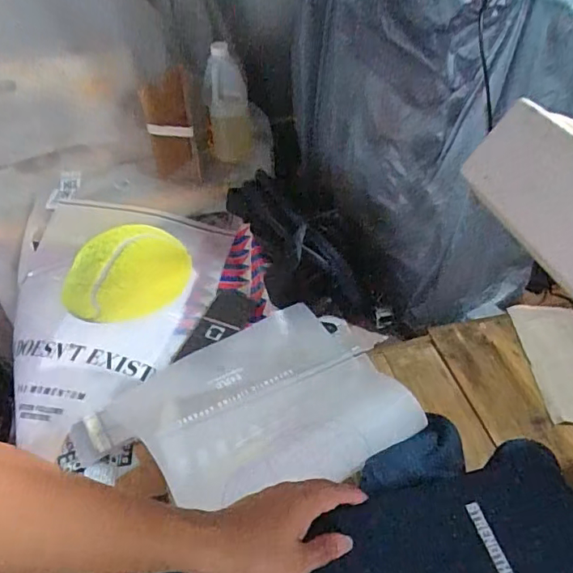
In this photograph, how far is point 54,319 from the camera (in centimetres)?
109.3

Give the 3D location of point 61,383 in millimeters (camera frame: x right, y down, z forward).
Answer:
(-362, 156, 827)

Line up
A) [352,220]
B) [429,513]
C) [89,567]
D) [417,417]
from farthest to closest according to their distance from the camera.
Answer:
[352,220] > [417,417] > [429,513] > [89,567]

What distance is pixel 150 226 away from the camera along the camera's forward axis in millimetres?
1064

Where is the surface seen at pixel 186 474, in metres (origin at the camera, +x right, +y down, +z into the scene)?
(-0.125, 0.235, 0.640)

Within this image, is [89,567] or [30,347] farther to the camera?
[30,347]

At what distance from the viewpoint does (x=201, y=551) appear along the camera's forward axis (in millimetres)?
394

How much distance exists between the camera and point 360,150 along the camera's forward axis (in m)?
0.796

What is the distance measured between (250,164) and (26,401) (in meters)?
0.708

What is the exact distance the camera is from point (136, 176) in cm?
107.8

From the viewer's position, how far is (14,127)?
1.040 meters

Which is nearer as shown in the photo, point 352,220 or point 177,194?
point 352,220

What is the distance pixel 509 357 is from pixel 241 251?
1.785 ft

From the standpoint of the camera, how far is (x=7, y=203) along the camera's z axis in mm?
1031

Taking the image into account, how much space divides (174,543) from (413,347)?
0.485 metres

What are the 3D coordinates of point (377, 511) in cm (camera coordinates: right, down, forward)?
(8.5, 21.0, 47.9)

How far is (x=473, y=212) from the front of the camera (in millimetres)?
694

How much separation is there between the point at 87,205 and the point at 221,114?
1.090 feet

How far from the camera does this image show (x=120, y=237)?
3.442ft

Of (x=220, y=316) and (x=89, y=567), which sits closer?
(x=89, y=567)

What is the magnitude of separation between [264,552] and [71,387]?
20.67 inches

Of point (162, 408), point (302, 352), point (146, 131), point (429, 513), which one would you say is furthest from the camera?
point (146, 131)

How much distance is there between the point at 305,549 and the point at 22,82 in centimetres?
100.8
